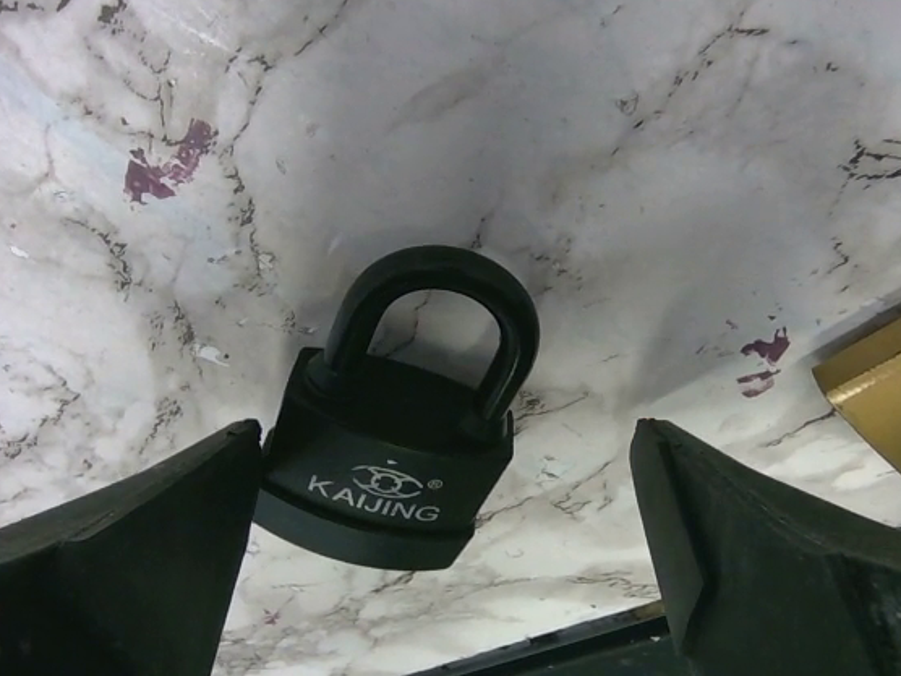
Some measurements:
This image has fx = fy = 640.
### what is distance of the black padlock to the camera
approx. 137 millimetres

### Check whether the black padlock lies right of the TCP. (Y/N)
N

